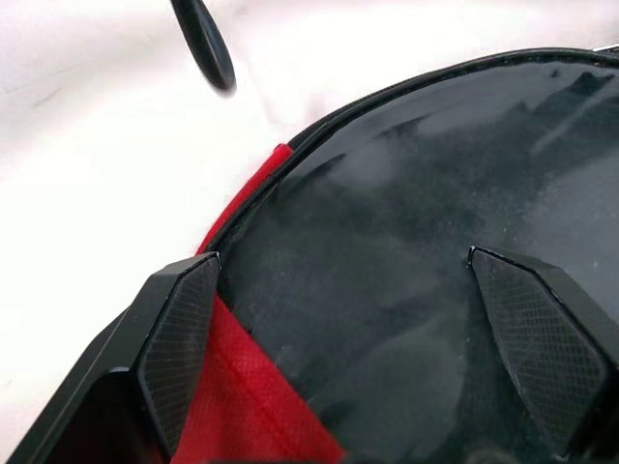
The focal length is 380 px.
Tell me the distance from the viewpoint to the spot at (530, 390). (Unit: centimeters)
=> about 7.4 centimeters
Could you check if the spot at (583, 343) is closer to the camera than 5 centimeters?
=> no
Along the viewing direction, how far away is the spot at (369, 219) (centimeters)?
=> about 11.1 centimeters
